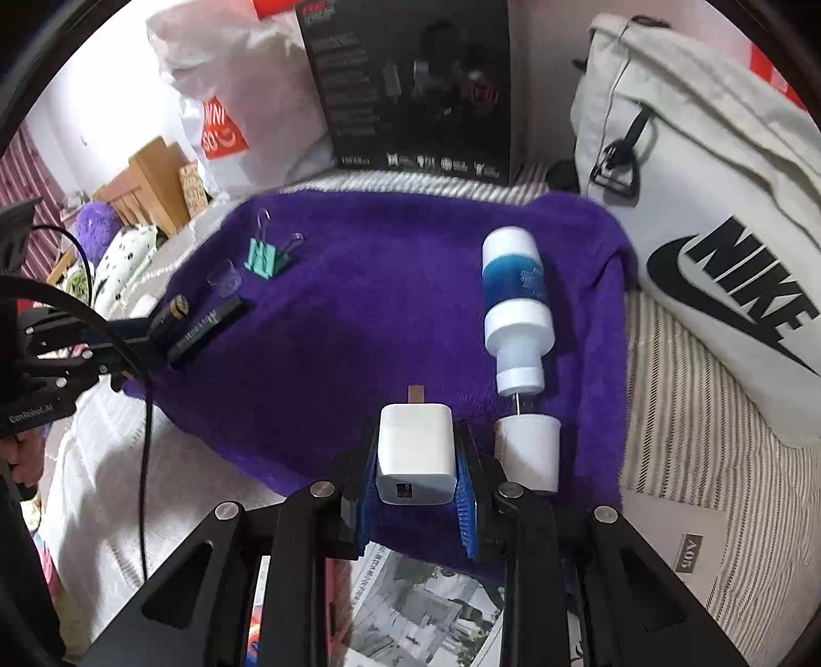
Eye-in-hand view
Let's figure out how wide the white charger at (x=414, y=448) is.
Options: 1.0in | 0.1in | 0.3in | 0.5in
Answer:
1.0in
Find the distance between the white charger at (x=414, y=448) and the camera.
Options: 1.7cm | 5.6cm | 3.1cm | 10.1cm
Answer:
10.1cm
